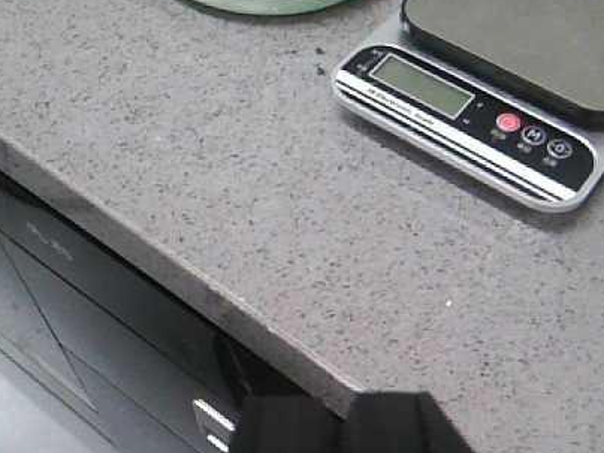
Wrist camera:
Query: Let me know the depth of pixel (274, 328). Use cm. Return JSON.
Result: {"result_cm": 33.1}
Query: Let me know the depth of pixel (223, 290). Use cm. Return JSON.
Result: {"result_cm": 34.3}
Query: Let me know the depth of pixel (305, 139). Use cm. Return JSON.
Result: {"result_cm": 39.9}
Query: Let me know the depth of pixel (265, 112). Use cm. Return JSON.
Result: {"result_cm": 41.1}
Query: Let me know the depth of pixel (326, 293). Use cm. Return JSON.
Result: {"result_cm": 34.2}
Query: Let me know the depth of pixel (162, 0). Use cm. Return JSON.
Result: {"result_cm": 46.7}
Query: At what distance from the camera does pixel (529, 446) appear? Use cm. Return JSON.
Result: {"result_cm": 29.9}
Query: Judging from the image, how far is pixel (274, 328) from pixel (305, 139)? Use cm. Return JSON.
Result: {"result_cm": 11.6}
